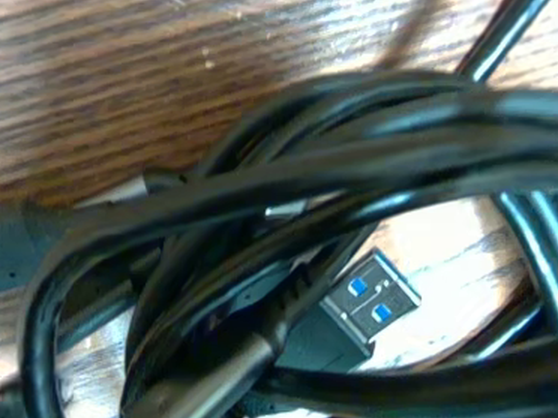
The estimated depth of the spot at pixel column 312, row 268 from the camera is 7.9 centimeters.
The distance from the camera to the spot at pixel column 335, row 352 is 8.8 centimeters.
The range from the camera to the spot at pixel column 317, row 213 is 6.3 centimeters.
